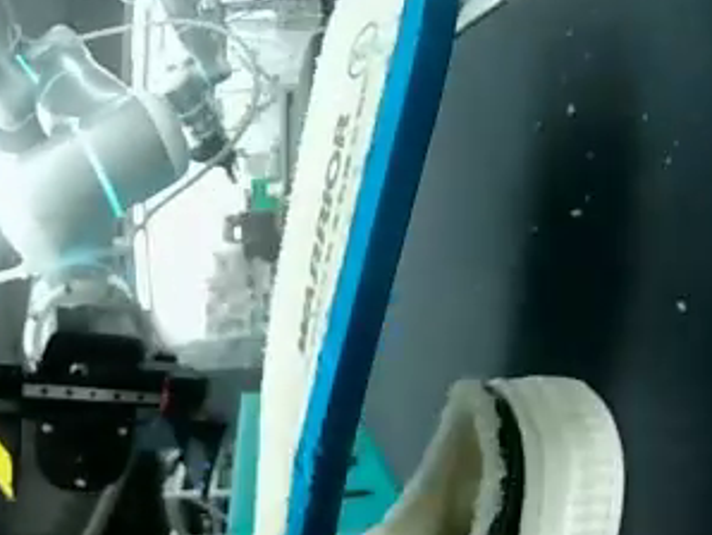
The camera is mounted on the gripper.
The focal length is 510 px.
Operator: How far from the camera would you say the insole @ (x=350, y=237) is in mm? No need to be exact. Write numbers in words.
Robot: Seventy-four millimetres.
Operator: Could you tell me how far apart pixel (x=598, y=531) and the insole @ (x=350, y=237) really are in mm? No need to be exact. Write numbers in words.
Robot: One hundred forty millimetres.
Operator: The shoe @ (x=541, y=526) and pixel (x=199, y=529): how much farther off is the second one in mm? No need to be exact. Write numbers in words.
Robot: Three thousand six hundred seventy-six millimetres.
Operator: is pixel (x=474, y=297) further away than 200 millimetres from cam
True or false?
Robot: True.
